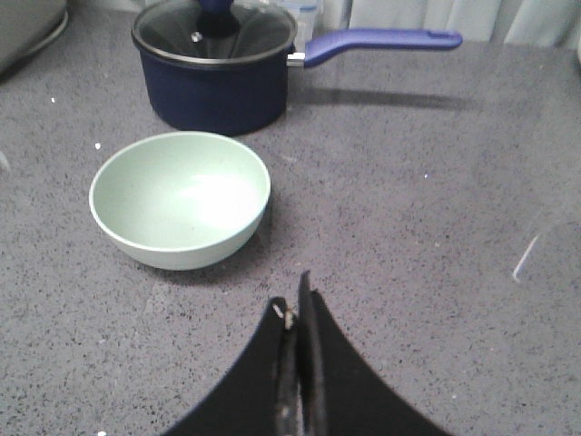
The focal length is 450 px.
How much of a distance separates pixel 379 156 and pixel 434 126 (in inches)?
3.68

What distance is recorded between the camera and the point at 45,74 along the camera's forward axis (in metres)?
0.55

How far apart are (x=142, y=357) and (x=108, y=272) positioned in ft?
0.27

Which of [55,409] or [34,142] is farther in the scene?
[34,142]

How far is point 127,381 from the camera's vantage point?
0.29 metres

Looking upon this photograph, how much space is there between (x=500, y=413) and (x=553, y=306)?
0.11 m

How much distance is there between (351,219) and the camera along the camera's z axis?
1.325 ft

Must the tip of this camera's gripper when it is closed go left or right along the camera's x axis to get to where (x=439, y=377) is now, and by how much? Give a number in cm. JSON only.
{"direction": "right", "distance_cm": 10.0}

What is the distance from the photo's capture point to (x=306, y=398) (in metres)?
0.09

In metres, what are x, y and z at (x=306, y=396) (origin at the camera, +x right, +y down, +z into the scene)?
(0.004, 0.037, 0.087)

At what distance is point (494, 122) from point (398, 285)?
11.09 inches

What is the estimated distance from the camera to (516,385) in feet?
0.99

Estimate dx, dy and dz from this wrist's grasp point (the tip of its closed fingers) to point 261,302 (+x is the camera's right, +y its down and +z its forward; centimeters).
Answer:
(-2.2, 4.0, 22.2)

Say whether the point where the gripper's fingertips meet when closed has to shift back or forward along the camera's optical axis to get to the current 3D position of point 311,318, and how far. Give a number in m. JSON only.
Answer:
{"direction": "back", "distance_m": 0.019}

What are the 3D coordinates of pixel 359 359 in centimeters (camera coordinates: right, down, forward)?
(1.3, 2.8, 8.3)

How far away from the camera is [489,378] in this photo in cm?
30.5

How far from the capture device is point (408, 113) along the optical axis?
0.53 metres

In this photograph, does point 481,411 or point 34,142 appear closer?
point 481,411

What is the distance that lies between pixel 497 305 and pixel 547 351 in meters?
0.04

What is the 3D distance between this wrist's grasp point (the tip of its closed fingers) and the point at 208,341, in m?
0.21

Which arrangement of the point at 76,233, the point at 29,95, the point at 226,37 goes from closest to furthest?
the point at 76,233, the point at 226,37, the point at 29,95

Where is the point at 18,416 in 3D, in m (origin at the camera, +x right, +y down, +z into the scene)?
(-0.163, 0.127, 0.273)

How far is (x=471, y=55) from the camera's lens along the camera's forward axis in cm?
64.6

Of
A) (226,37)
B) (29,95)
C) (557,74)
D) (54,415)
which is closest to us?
(54,415)

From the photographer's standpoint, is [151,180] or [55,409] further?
[151,180]

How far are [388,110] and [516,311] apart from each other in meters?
0.28

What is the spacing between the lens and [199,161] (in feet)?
1.33
